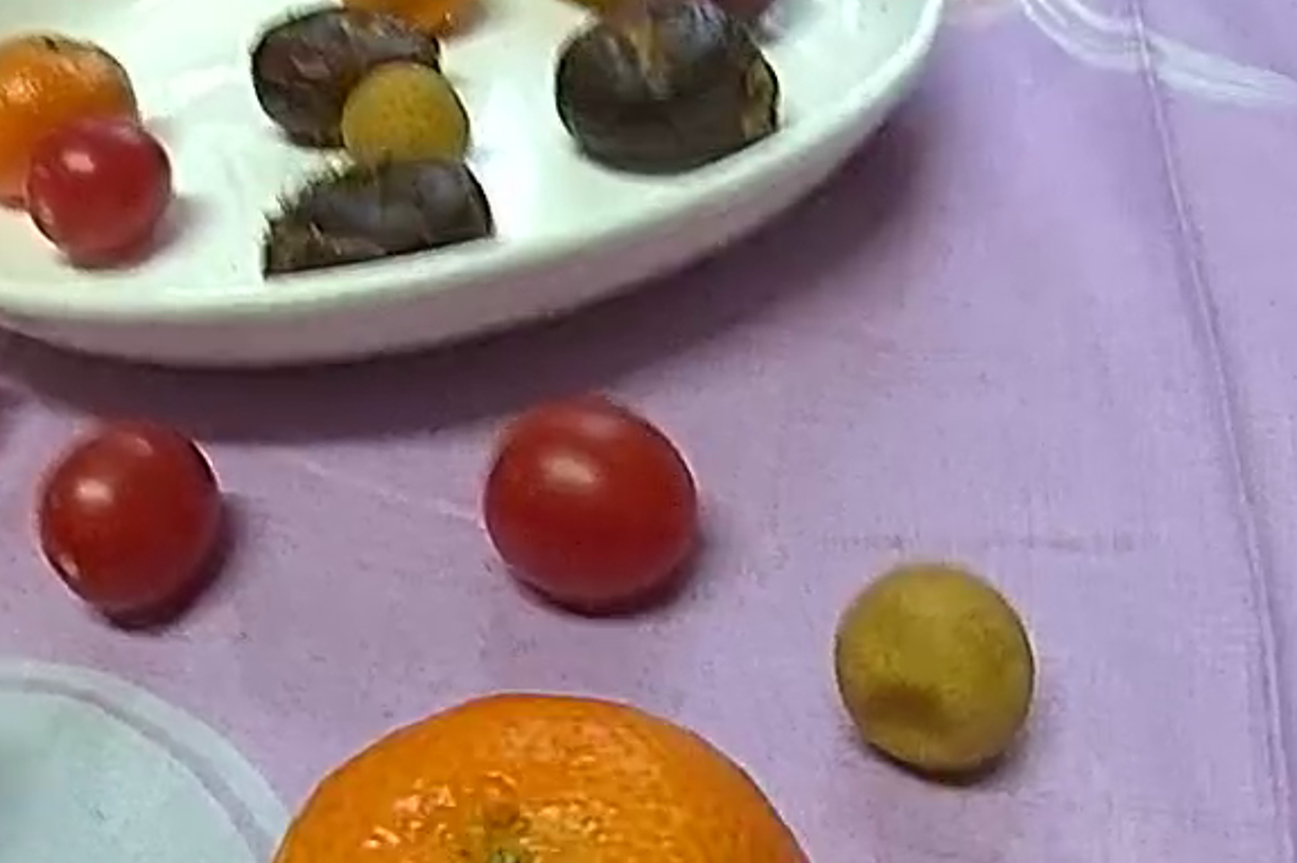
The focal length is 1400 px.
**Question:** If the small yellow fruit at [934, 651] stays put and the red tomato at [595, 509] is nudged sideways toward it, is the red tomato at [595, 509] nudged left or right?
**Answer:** Right.

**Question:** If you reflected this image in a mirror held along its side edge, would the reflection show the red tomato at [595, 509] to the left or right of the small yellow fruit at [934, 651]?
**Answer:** Right.

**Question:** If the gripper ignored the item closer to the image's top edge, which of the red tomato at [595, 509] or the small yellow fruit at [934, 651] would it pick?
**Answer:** The small yellow fruit.

